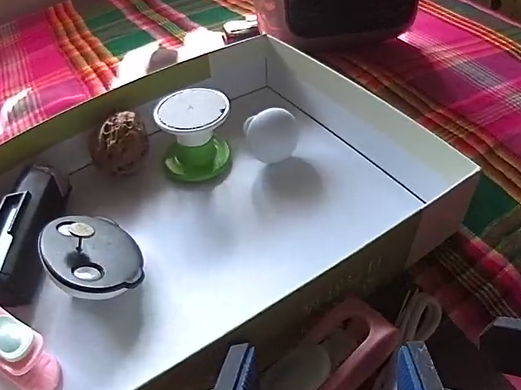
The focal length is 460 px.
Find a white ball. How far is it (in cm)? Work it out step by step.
Location: (269, 133)
Opposite edges: (245, 143), (298, 128)
Size in the image = sqrt((298 - 245)**2 + (143 - 128)**2) = 55 px
Actual size ~ 2.5 cm
Distance = focal length * actual size / size in the image = 460 * 2.5 / 55 = 20.9 cm
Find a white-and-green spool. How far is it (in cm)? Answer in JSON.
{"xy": [193, 127], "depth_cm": 18.1}
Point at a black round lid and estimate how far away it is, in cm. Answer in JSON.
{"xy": [88, 247], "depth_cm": 15.4}
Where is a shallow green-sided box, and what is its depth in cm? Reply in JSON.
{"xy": [446, 209], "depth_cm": 16.7}
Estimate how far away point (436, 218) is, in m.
0.17
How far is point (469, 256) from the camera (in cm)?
18.5
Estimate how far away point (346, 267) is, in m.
0.14
